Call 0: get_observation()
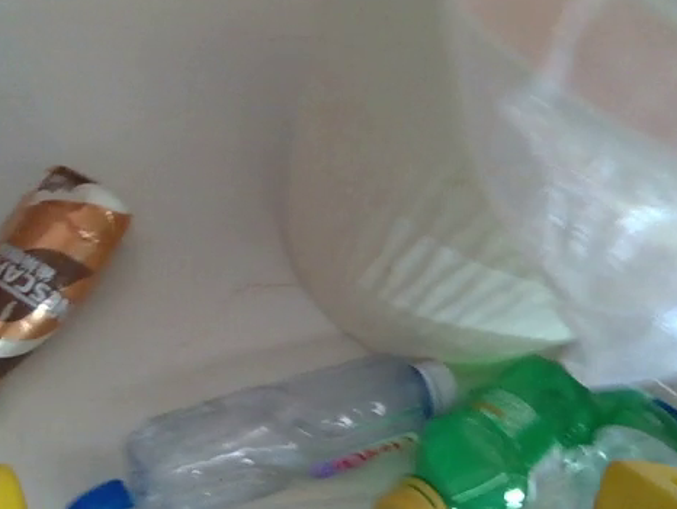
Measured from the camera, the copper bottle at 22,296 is 276 mm away.
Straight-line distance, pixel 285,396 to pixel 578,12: 225 mm.
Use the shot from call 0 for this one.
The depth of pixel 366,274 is 289 mm.
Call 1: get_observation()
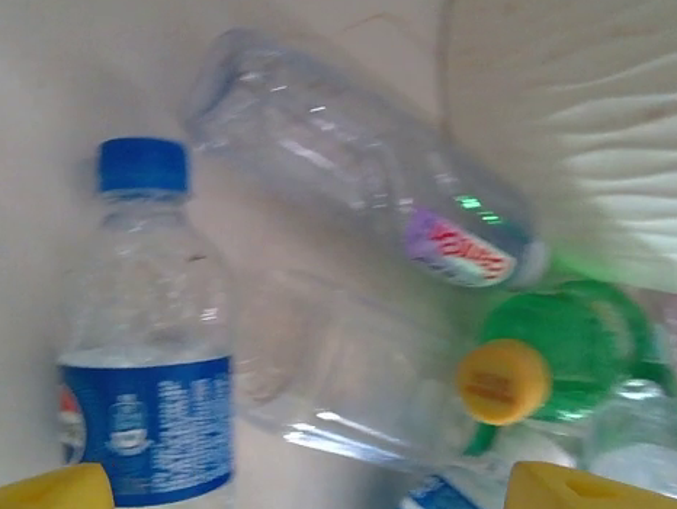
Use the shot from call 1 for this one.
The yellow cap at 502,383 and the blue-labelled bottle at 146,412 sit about 128 mm from each other.
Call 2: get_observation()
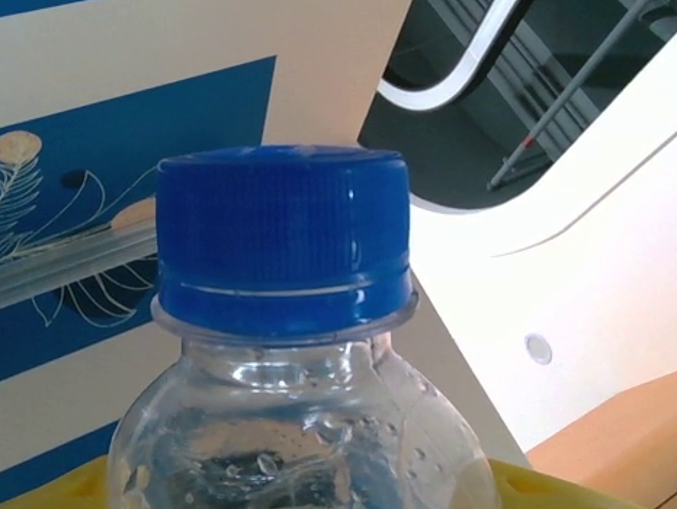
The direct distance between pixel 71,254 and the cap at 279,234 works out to 800 mm.
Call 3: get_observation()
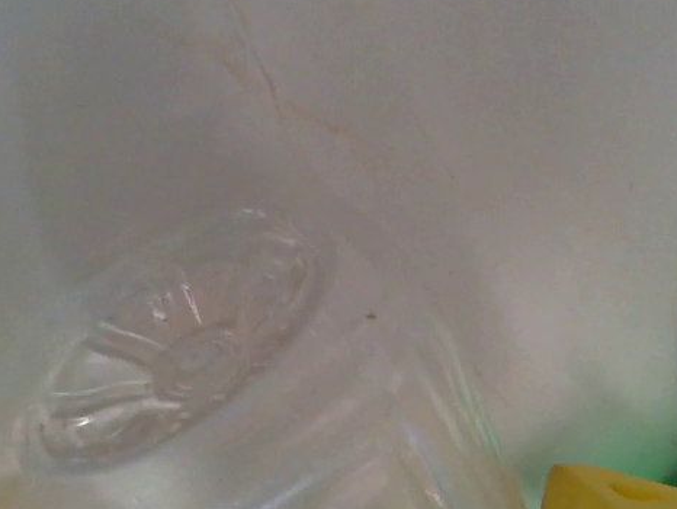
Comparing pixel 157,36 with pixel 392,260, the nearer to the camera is pixel 157,36.
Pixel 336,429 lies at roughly 113 mm from the camera.
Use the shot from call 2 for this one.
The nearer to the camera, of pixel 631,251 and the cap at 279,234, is the cap at 279,234.
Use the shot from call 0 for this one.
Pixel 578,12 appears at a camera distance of 125 mm.
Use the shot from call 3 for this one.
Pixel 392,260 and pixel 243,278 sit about 31 mm from each other.
